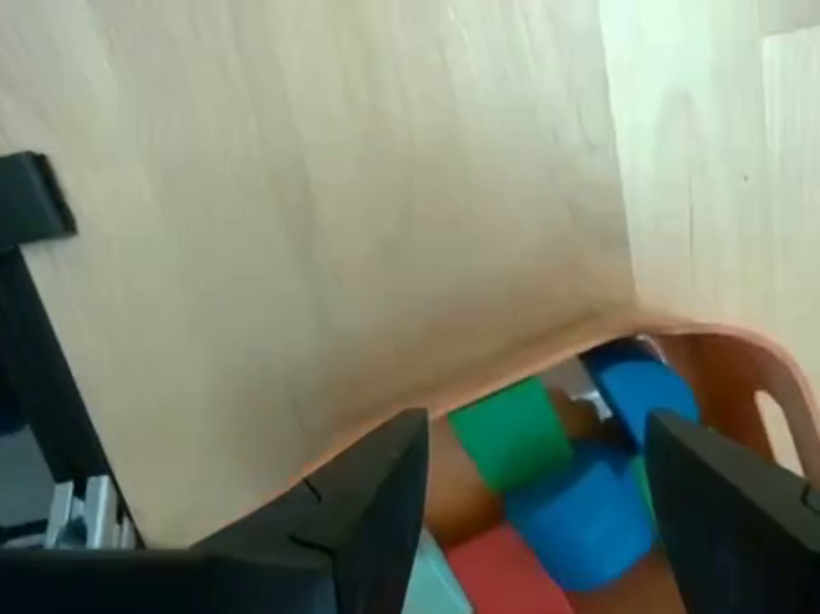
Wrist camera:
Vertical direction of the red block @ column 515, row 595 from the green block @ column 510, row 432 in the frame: down
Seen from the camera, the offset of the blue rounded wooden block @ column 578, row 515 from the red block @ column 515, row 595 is 17 millimetres right, 35 millimetres up and 26 millimetres back.
